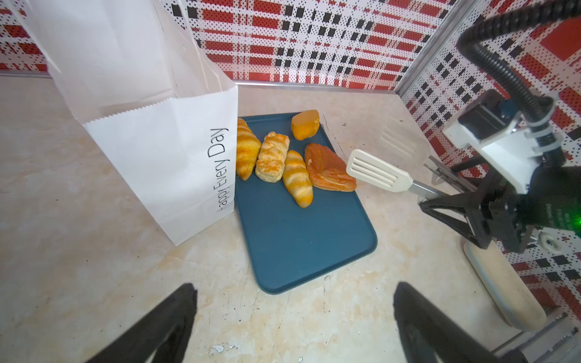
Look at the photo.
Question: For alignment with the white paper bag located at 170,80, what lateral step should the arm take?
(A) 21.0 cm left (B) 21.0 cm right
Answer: A

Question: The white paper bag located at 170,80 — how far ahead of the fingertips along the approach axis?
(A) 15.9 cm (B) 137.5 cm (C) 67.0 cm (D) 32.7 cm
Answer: D

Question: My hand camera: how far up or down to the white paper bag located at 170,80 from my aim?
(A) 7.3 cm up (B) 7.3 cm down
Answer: A

